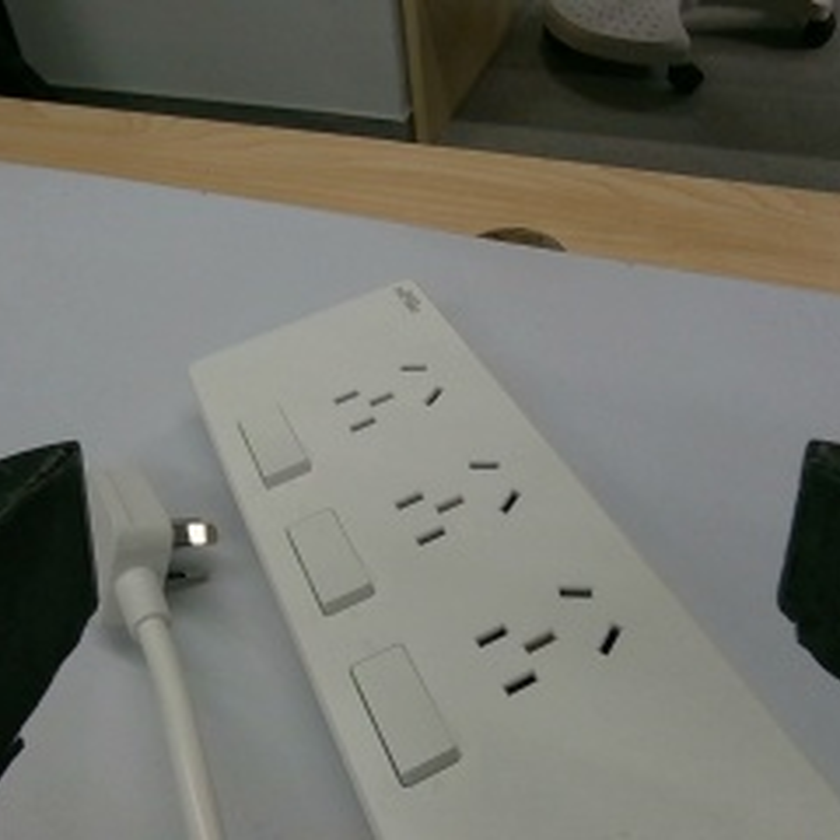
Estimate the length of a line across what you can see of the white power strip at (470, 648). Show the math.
Real size ~ 8.5 cm
Endpoints: (344, 752), (618, 529)
Size in pixels = sqrt((618 - 344)**2 + (752 - 529)**2) = 353 px
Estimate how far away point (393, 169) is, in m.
0.40
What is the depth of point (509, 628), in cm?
17.8
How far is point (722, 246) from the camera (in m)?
0.33
